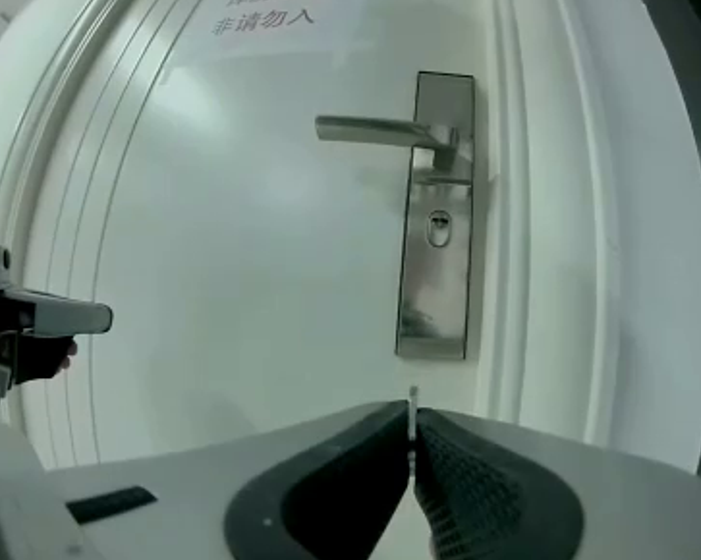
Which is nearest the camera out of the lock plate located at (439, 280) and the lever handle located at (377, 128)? the lever handle
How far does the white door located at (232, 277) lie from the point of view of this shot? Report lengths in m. 0.335 metres
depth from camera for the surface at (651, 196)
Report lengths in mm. 212 millimetres
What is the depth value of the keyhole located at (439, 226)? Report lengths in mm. 282 millimetres
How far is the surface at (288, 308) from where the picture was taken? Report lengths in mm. 319 millimetres
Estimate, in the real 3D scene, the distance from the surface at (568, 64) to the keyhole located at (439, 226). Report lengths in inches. 10.0 inches
